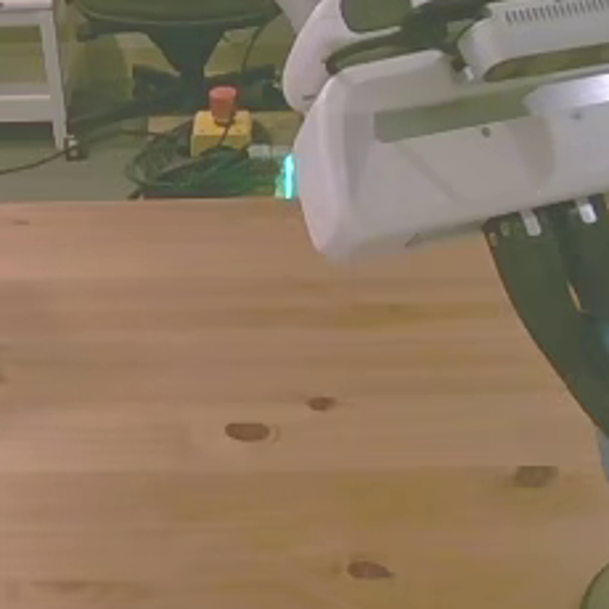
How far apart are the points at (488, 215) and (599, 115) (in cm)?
6.9
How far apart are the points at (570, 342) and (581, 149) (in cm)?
8.5
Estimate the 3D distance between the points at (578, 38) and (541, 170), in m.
0.07
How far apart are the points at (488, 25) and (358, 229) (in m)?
0.11
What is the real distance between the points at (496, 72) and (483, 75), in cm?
0.7
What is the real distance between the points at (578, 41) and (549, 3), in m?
0.03
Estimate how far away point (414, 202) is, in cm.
42.8
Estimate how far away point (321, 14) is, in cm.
43.6
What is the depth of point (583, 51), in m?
0.47
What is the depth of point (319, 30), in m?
0.43
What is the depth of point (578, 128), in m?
0.45
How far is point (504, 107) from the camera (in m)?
0.45
